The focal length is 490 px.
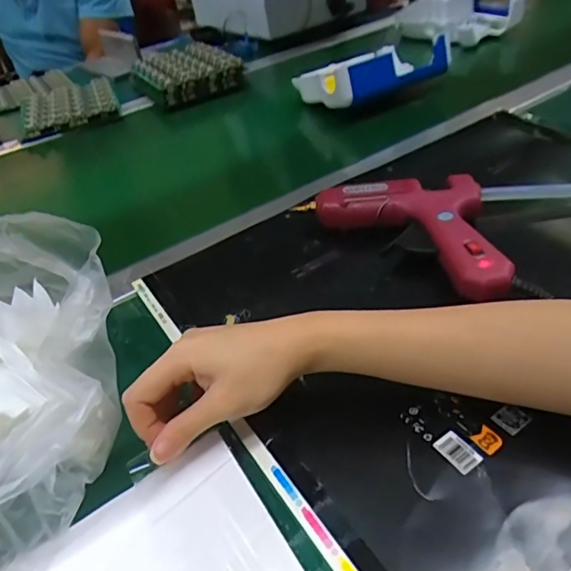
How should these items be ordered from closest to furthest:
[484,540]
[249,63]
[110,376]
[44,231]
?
[484,540], [44,231], [110,376], [249,63]

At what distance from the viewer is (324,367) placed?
28.6 cm

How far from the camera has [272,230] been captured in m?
0.464

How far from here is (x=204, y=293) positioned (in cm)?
41.0

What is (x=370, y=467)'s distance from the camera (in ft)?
0.926

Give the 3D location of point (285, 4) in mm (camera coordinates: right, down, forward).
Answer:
(-1, -525, 909)

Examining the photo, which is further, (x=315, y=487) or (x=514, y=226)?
(x=514, y=226)

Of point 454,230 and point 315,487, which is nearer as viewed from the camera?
point 315,487

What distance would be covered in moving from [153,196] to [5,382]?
124.9cm

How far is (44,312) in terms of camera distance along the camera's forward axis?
0.304m

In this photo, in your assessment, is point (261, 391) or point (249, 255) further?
point (249, 255)

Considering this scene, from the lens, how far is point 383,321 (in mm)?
283

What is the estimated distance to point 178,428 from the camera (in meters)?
0.268

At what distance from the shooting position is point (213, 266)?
433 millimetres

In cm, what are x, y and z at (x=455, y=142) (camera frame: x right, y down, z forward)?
(20.4, -17.1, 58.3)

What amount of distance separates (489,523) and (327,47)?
88.8cm

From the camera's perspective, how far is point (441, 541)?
0.811 ft

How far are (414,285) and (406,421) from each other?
0.426 feet

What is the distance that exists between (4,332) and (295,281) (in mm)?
216

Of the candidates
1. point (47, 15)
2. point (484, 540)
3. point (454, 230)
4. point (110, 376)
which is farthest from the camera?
point (47, 15)

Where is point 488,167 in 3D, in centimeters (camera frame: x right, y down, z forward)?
(21.4, -12.5, 51.2)

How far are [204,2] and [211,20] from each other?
0.120ft

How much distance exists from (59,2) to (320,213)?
111.3 cm
